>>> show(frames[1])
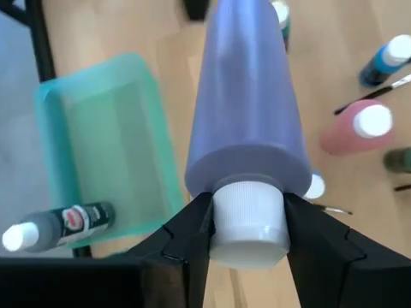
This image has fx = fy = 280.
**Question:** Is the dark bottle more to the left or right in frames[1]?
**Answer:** Left

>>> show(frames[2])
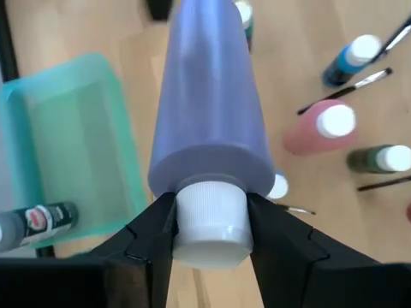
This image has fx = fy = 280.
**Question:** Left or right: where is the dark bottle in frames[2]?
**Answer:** Left

